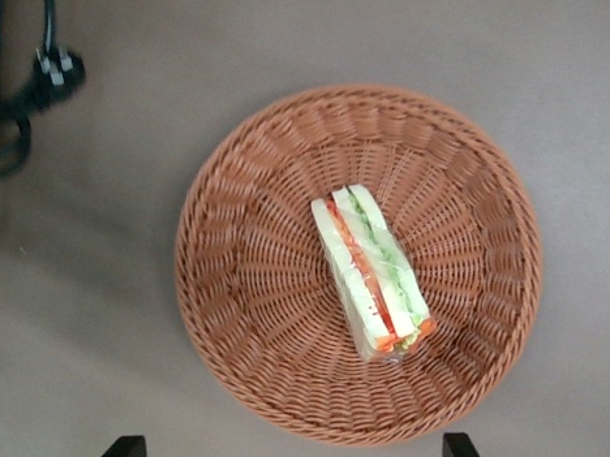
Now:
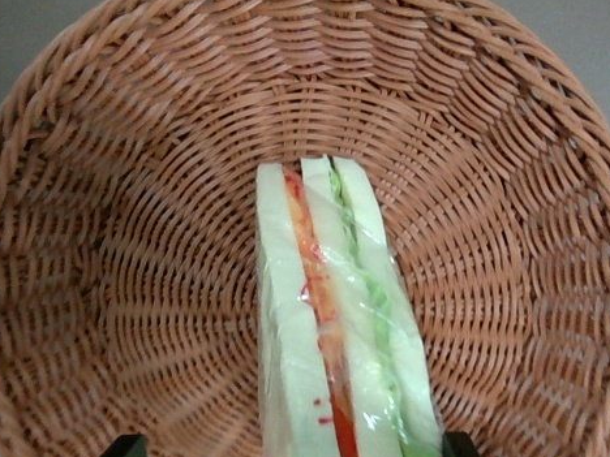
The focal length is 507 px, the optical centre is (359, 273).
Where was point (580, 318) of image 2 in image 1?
[503, 233]
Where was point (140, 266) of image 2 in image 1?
[261, 274]
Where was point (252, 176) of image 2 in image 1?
[308, 208]
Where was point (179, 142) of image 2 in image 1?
[263, 202]
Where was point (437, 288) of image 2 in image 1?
[424, 239]
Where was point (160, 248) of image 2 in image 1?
[269, 261]
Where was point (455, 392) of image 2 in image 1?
[452, 293]
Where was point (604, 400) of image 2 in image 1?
[524, 271]
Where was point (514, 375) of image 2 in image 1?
[481, 274]
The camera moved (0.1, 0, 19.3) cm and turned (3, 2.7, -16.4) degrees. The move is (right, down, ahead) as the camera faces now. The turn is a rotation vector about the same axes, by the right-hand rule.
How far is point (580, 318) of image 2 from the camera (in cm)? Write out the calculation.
Same point in image 1: (503, 233)
Lens distortion: small
Without the rotation = (503, 233) rotated by (-3, -2.7, 16.4) degrees = (479, 298)
Disparity in x = 479 - 580 = -101 px
Pixels from centre = 479 - 359 = 120 px
Depth = (focal length × move right - pixels from centre × move ahead) / disparity = (507 × 0.1 - 120 × 19.3) / (-101) = (50.7 - 2316) / (-101) = -2265.3 / (-101) = 22.4 cm
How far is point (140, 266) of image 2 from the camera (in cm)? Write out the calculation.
Same point in image 1: (261, 274)
Lens distortion: small
Without the rotation = (261, 274) rotated by (-3, -2.7, 16.4) degrees = (236, 269)
Disparity in x = 236 - 140 = 96 px
Pixels from centre = 236 - 359 = -123 px
Depth = (focal length × move right - pixels from centre × move ahead) / disparity = (507 × 0.1 - (-123) × 19.3) / 96 = (50.7 - (-2373.9)) / 96 = 2424.6 / 96 = 25.3 cm
